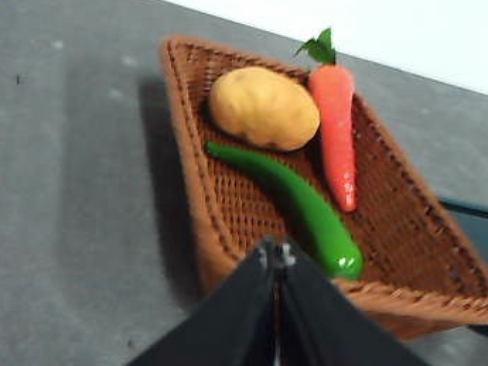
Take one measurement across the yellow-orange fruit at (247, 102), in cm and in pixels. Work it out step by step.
True size: about 9.3 cm
Endpoints: (209, 90), (319, 126)
Size in the image = sqrt((319 - 209)^2 + (126 - 90)^2) = 116 px
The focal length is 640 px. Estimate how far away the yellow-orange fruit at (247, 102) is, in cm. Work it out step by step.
Depth = focal length * true size / size in the image = 640 * 9.3 / 116 = 51.3 cm
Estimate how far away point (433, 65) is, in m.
0.944
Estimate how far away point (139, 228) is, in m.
0.400
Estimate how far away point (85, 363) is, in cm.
30.4
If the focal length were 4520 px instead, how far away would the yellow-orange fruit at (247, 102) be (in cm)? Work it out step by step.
Depth = focal length * true size / size in the image = 4520 * 9.3 / 116 = 362.4 cm
